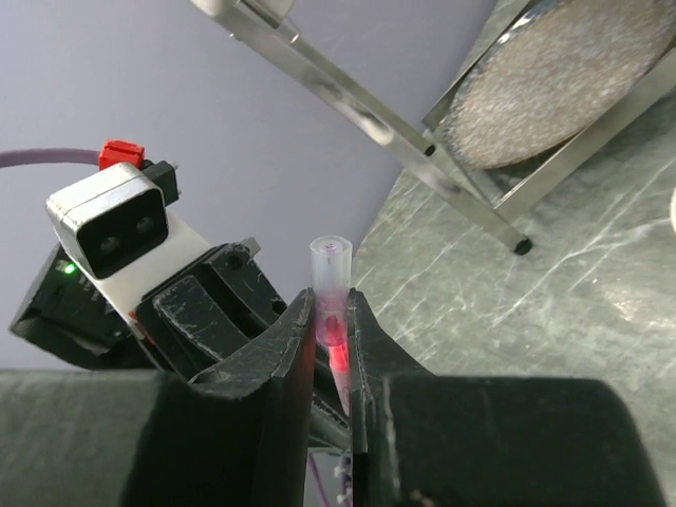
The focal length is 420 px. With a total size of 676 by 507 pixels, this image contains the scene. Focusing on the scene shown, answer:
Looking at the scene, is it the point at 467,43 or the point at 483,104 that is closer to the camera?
the point at 483,104

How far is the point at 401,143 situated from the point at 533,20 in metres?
0.334

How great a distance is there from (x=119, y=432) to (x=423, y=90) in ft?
2.471

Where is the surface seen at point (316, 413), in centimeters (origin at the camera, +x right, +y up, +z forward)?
(-1.3, -7.1, 18.1)

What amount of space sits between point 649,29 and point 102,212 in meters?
0.493

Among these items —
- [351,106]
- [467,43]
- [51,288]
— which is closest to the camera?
[51,288]

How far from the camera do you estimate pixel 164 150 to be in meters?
0.578

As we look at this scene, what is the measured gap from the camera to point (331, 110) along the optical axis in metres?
0.657

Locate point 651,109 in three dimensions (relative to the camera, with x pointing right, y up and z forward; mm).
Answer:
(309, 143, 415)

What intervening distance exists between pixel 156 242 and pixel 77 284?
0.227 ft

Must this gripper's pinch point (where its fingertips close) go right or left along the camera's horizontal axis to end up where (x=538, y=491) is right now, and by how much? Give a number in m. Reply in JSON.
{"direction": "right", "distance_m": 0.019}

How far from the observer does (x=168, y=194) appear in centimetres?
21.1

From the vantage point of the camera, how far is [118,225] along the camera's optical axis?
182 mm

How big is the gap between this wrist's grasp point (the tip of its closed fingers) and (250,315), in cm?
7.2

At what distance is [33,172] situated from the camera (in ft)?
1.755

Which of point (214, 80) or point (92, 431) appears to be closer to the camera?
point (92, 431)

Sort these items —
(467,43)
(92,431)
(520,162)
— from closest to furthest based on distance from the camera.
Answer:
(92,431) → (520,162) → (467,43)

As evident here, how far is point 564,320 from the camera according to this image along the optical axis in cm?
39.8

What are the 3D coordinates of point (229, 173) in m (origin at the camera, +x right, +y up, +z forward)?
(-0.174, 0.116, 0.622)

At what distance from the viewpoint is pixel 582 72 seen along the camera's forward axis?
0.438 metres

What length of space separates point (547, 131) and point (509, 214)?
101 mm

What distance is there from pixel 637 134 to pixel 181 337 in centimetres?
46.2

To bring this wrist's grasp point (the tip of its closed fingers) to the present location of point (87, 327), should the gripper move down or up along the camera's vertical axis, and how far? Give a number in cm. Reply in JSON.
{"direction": "down", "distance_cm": 2.7}

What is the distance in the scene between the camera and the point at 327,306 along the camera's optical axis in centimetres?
14.2

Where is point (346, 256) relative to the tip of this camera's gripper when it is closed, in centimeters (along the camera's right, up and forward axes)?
(0.6, 1.7, -1.4)

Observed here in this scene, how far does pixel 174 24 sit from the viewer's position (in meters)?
0.538
